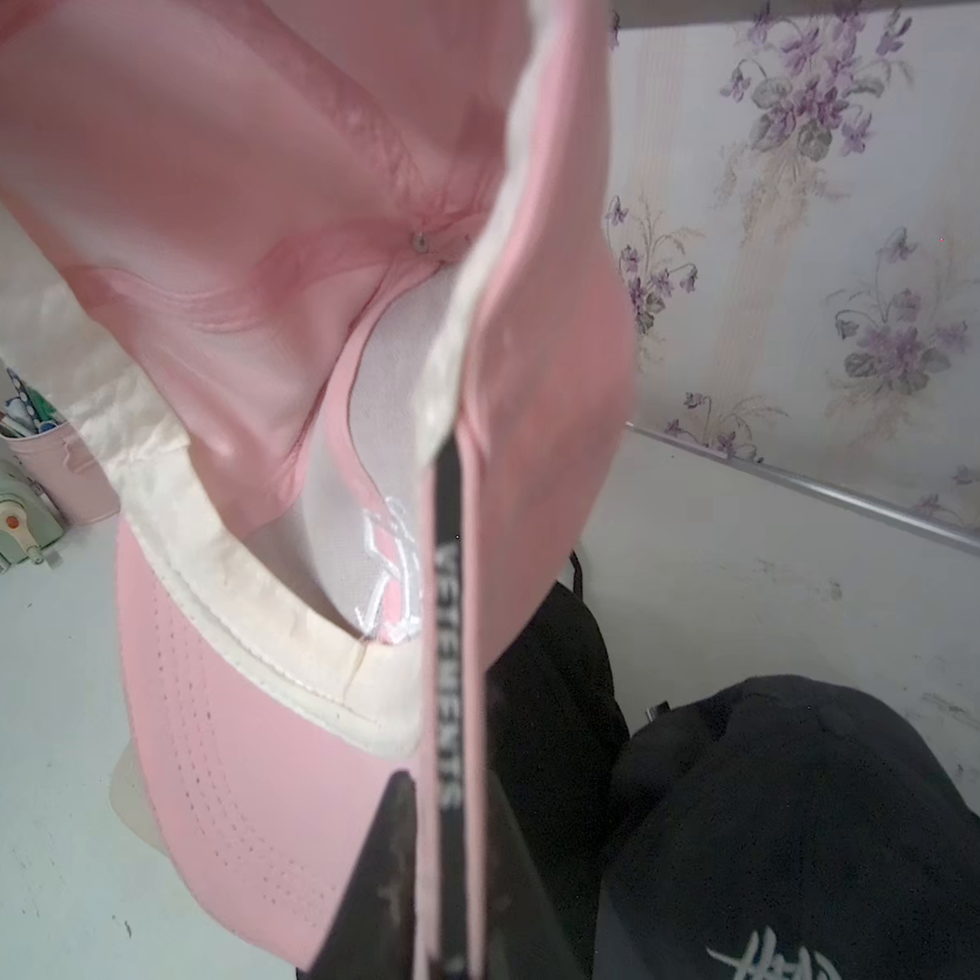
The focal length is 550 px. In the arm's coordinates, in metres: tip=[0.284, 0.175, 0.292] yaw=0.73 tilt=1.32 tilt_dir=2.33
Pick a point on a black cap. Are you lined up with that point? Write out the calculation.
Black cap: at (812, 831)
Where the gripper would land if lowered straight down: below the picture
Error right in the picture ~ 0.153 m
Error up in the picture ~ 0.057 m
Picture right, in the arm's axes = (cos(yaw), sin(yaw)) = (cos(0.73), sin(0.73)) = (0.745, 0.667)
Picture up, in the arm's axes = (-sin(yaw), cos(yaw)) = (-0.667, 0.745)
Move = error right * picture right + error up * picture up = 0.153 * (0.745, 0.667) + 0.057 * (-0.667, 0.745) = (0.076, 0.145) m
New position = tip + move = (0.284, 0.175) + (0.076, 0.145) = (0.360, 0.320) m
Distance to move = sqrt(0.076**2 + 0.145**2) = 0.164 m
Lined up (within 0.02 m)? 0.164 >= 0.02, so no
